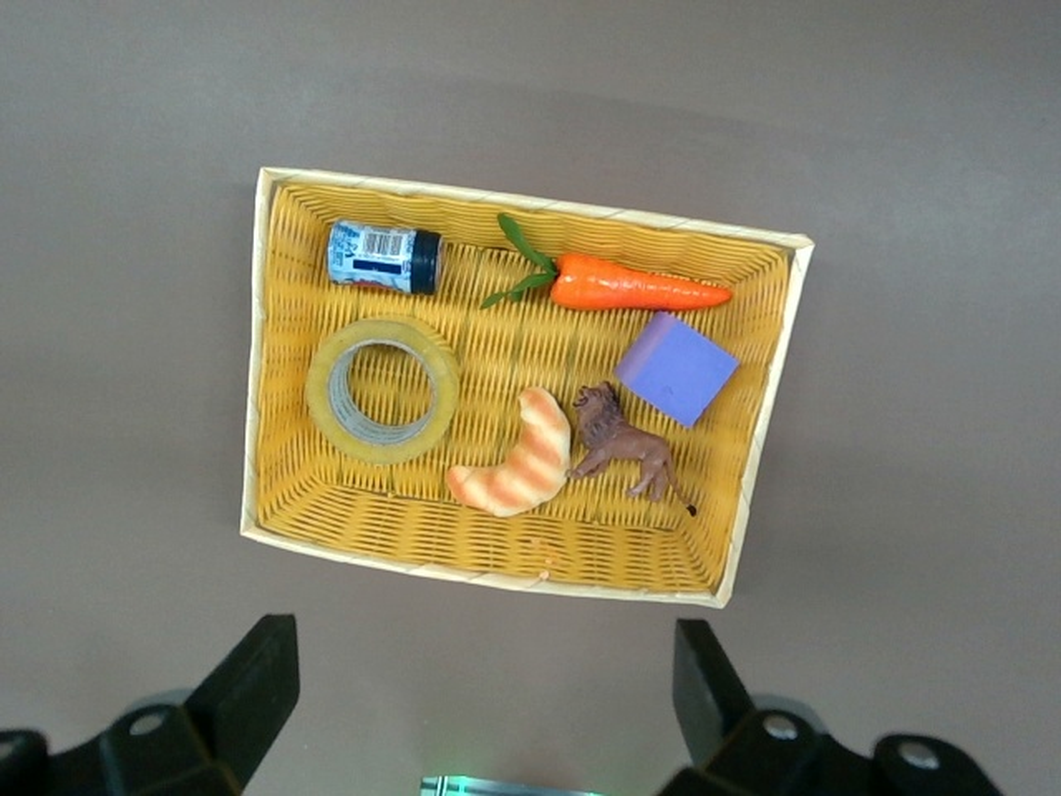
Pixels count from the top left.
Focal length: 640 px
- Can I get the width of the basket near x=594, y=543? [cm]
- 38.2 cm
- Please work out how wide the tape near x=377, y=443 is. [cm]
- 11.4 cm
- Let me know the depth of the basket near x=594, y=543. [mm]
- 542 mm
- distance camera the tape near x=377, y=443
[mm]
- 495 mm
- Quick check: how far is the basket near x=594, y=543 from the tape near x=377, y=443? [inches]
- 7.8 in
